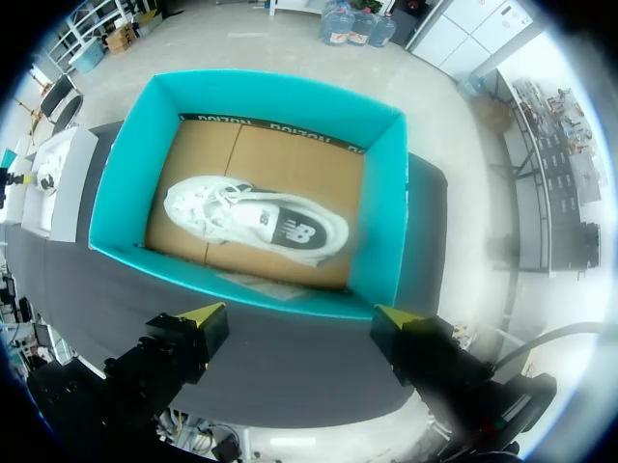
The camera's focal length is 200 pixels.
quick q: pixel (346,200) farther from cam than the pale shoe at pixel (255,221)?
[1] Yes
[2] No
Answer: 1
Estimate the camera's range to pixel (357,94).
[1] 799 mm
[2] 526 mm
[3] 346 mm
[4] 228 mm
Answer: 4
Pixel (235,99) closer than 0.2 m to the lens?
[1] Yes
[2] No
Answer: 2
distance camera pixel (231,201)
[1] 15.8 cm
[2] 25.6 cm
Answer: 2
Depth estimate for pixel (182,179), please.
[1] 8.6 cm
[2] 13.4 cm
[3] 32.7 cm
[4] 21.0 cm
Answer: 3
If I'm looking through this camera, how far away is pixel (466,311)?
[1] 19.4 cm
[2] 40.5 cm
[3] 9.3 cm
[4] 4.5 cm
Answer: 2
